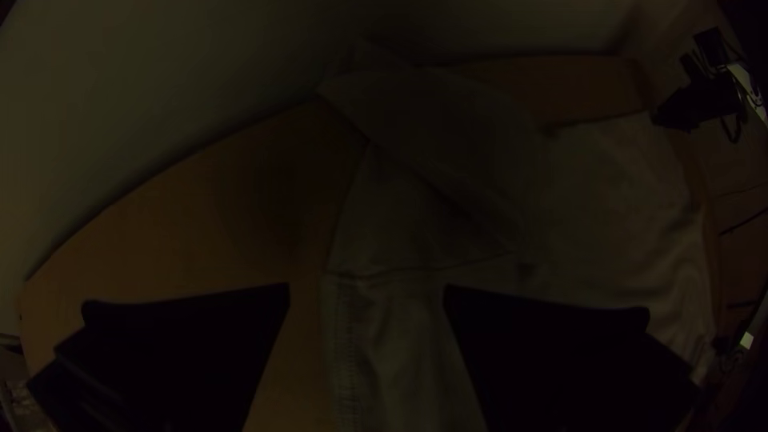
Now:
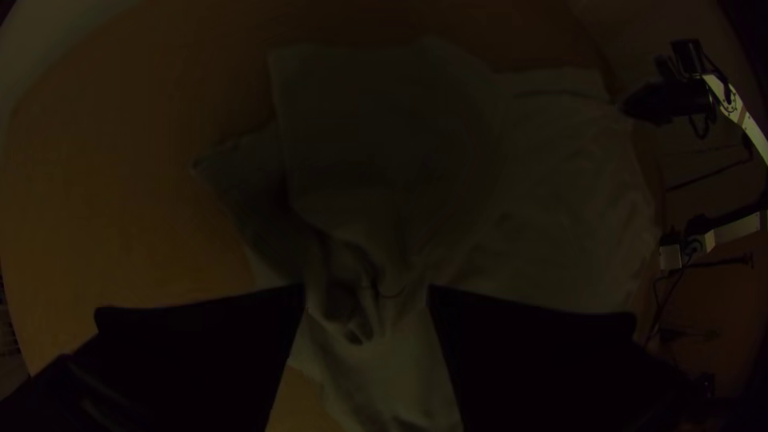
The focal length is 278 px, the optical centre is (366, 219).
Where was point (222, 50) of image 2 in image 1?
[288, 377]
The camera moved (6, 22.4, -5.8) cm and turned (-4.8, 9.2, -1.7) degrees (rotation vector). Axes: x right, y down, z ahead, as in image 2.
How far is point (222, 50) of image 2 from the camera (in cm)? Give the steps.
In image 1: (288, 377)
Lens distortion: too large to triangulate
Depth by eye ≈ 18.6 cm
